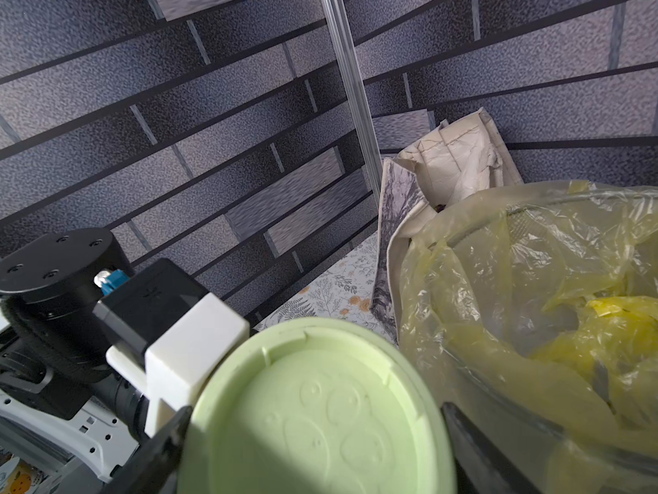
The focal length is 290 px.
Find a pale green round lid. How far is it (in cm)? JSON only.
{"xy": [316, 428], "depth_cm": 7.4}
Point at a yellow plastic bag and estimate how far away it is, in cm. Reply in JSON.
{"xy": [557, 328], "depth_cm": 28.2}
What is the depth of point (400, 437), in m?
0.072
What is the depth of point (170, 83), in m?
0.568
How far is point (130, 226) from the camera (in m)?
0.592
